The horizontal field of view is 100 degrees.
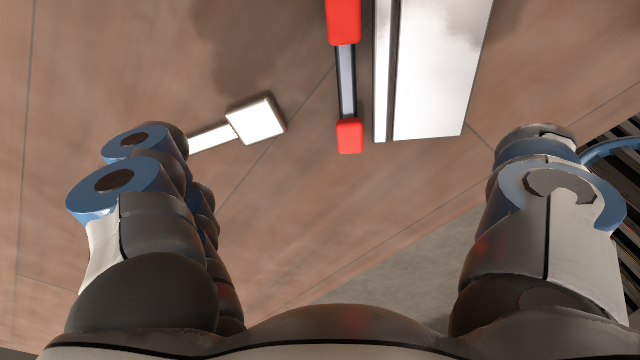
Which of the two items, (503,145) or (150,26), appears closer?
(503,145)

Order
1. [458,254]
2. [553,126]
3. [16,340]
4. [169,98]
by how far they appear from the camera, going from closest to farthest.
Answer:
1. [553,126]
2. [169,98]
3. [16,340]
4. [458,254]

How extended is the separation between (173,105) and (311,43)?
0.318 feet

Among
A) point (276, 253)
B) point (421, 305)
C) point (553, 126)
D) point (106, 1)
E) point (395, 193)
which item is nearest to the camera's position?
point (553, 126)

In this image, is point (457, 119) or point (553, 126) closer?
point (553, 126)

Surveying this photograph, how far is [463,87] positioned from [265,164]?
137 millimetres

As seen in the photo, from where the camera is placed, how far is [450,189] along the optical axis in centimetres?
20.9

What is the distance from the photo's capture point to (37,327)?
1.398 ft

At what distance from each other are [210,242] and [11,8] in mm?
171

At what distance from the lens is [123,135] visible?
95mm

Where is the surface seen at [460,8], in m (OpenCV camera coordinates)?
(0.068, -0.083, 0.130)

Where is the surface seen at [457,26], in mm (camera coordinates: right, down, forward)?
(69, -77, 135)

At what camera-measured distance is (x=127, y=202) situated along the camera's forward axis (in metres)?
0.063

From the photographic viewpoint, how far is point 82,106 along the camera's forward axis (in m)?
0.176

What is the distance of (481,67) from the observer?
0.495ft

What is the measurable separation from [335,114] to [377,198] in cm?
8.2

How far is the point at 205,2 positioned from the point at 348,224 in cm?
18.5

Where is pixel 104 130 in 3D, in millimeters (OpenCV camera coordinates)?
(-149, -34, 187)

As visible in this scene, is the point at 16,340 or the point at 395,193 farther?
the point at 16,340

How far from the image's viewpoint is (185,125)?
7.16 inches

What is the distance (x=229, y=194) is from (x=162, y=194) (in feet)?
0.511

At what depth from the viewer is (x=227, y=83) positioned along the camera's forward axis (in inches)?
6.39

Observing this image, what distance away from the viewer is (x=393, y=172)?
20.1 centimetres
